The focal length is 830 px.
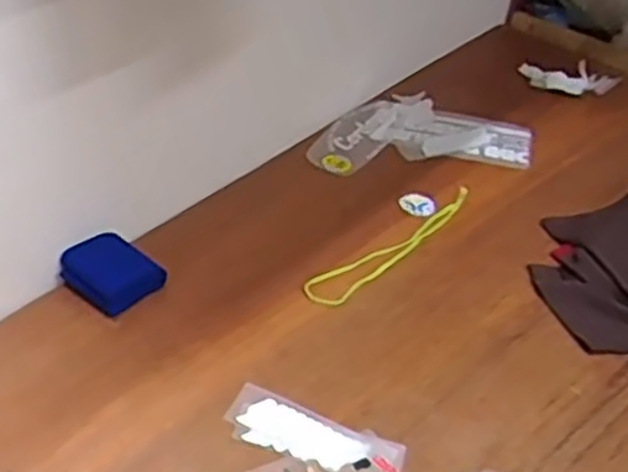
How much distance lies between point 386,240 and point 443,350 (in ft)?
0.73

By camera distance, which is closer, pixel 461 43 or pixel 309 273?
pixel 309 273

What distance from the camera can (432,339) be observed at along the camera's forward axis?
3.839 ft

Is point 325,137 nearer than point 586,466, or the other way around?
point 586,466

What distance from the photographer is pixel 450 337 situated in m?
1.18

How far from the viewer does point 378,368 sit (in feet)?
3.60

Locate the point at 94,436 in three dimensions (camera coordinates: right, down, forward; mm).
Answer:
(-257, 236, 944)

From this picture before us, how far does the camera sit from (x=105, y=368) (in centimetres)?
102.9

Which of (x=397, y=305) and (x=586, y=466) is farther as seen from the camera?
(x=397, y=305)

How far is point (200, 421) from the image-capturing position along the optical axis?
0.98 metres

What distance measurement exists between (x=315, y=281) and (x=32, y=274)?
15.55 inches

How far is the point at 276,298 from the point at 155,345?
0.19 m

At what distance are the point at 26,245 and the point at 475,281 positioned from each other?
0.64 meters

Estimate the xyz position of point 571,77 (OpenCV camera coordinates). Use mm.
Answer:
(502, -310, 1728)

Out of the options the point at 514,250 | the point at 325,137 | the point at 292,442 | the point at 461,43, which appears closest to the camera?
the point at 292,442

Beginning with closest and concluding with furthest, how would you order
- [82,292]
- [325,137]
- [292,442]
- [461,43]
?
[292,442], [82,292], [325,137], [461,43]

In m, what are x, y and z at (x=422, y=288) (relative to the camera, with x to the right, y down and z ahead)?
(0.154, 0.077, 1.227)

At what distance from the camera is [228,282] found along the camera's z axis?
3.900 feet

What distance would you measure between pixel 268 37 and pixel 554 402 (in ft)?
2.31

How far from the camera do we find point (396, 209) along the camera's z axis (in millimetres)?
1369

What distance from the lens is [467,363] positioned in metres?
1.14

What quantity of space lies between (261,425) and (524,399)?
13.80 inches

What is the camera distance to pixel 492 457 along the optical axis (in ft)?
3.36
